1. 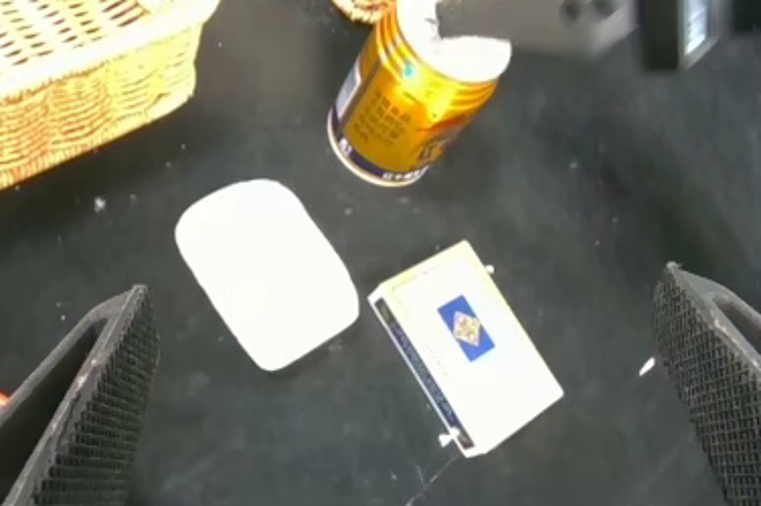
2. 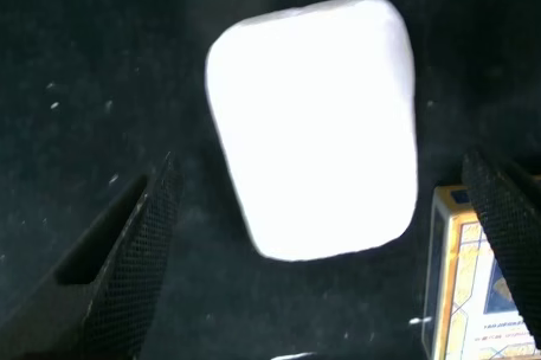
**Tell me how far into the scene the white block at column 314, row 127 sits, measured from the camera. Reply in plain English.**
0.113 m, roughly.

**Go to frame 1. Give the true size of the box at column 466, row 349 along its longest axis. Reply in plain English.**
close to 0.094 m

